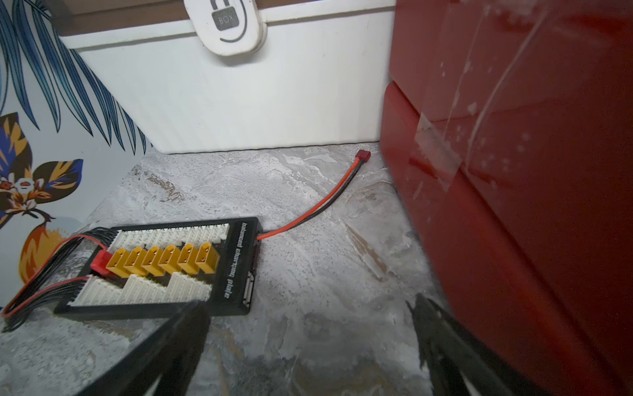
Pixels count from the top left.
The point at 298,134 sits 24.2 cm from the camera.
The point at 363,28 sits 16.3 cm from the camera.
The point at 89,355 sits 15.2 cm from the camera.
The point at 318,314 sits 15.2 cm from the camera.
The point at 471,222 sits 10.6 cm from the camera.
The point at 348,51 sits 17.6 cm from the camera.
